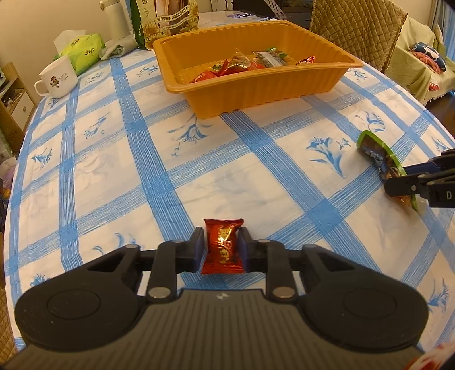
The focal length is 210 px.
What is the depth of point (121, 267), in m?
0.07
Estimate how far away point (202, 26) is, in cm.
52.1
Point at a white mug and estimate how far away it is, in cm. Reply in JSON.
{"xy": [58, 78], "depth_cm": 32.8}
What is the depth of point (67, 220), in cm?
19.1
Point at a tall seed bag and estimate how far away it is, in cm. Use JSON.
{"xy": [168, 20], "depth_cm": 41.0}
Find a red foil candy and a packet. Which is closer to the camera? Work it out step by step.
Red foil candy: pixel (223, 227), depth: about 14.8 cm
Packet: pixel (375, 150), depth: about 18.0 cm
Depths: 14.8 < 18.0
Closer to the camera: red foil candy
